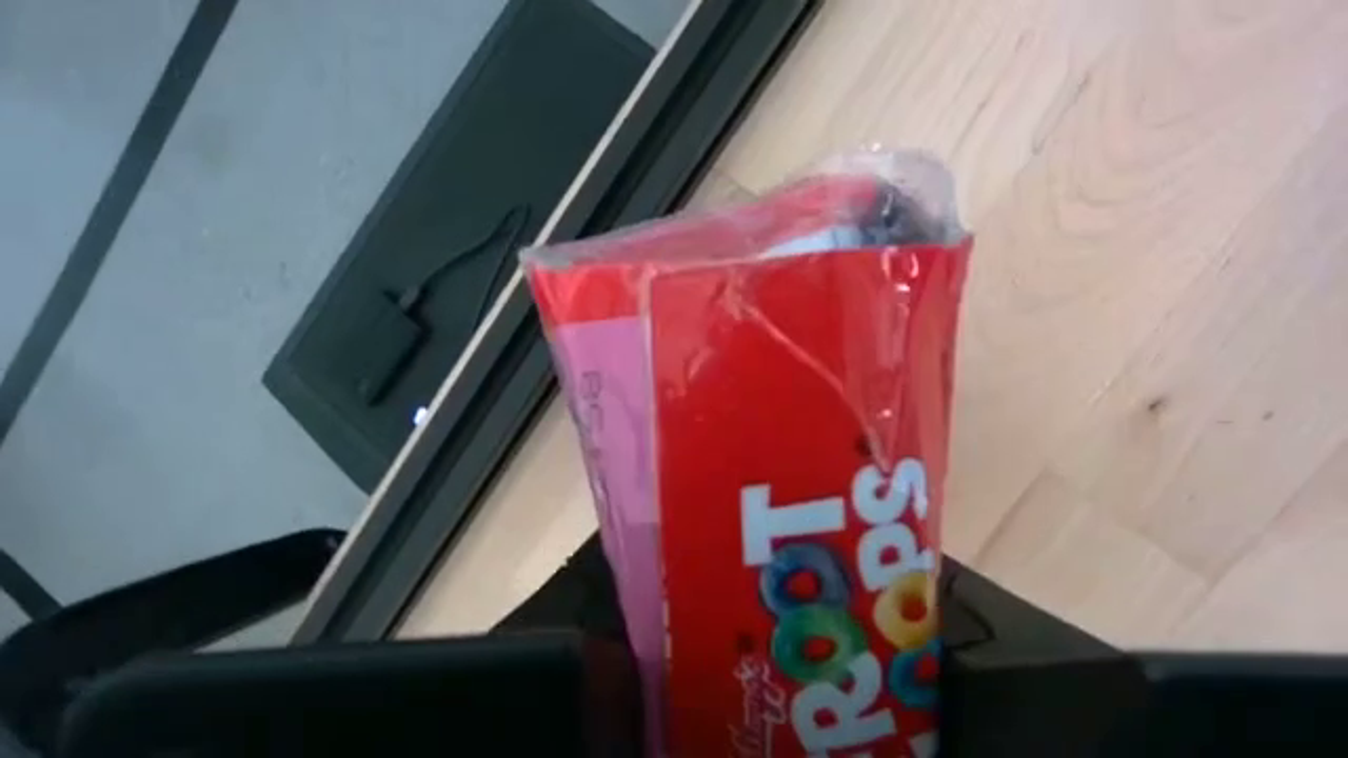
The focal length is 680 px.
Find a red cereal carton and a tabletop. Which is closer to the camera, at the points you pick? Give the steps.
Red cereal carton: pixel (790, 485), depth ≈ 5.3 cm
Tabletop: pixel (1138, 316), depth ≈ 15.9 cm
Comparison: 5.3 < 15.9
Answer: red cereal carton
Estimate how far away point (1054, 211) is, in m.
0.16
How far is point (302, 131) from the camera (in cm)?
112.7
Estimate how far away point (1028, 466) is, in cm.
16.6
